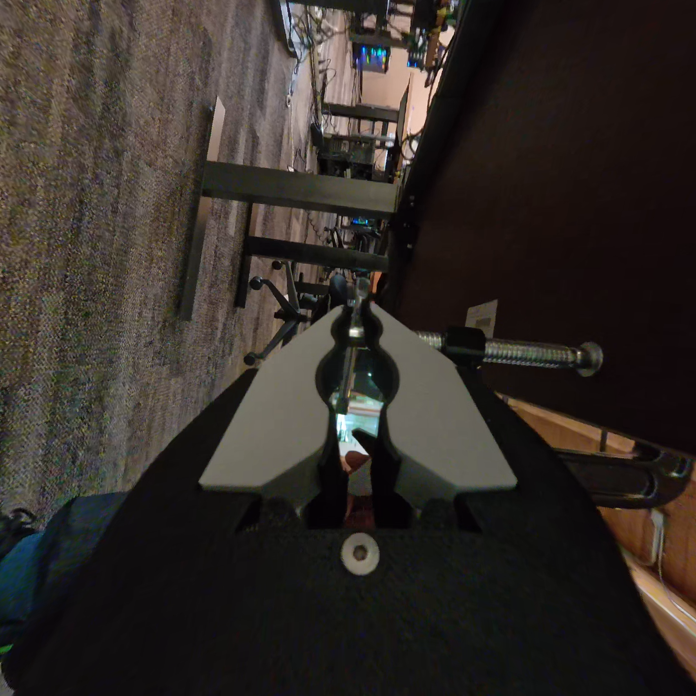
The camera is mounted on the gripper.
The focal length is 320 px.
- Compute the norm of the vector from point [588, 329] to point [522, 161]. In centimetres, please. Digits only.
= 18.6
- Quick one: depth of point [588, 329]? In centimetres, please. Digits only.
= 16.6
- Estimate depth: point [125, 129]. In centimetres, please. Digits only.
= 69.5
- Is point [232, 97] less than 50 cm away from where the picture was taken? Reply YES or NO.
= NO
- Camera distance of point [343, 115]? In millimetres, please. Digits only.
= 2781
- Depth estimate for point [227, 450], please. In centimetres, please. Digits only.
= 7.3
